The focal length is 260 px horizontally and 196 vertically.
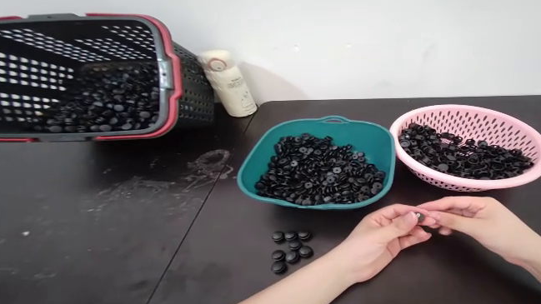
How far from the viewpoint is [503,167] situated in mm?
318

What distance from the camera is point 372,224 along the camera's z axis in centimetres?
30.1

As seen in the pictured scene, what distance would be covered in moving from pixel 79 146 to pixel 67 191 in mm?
160

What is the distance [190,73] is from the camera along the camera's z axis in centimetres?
55.4

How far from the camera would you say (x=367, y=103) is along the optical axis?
2.068 ft

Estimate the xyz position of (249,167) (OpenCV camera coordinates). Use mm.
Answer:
(-27, 30, 409)

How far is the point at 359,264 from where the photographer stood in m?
0.28

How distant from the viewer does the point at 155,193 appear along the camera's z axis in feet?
1.73

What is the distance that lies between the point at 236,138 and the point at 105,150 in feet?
0.87

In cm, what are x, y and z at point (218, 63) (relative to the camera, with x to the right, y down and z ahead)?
(-9.1, -22.0, 53.8)

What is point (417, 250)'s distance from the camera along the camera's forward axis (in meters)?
0.35

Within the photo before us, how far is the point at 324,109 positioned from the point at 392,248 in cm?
46.8

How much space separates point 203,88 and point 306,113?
0.24 meters

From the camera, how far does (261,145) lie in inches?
17.17

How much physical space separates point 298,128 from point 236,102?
0.21 m

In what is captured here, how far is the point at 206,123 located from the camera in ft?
2.19

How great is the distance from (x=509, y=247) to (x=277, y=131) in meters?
0.38

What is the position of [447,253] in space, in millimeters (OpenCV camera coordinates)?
(253, 199, 336)
